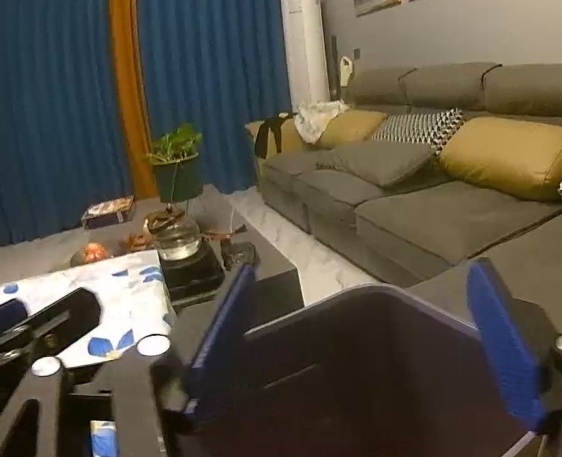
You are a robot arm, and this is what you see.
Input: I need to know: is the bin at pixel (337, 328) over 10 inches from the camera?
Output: yep
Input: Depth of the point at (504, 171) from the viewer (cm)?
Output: Looks like 131 centimeters.
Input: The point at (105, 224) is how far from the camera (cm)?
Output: Roughly 173 centimeters from the viewpoint.
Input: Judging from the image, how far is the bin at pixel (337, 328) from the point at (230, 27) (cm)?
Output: ~333 centimeters
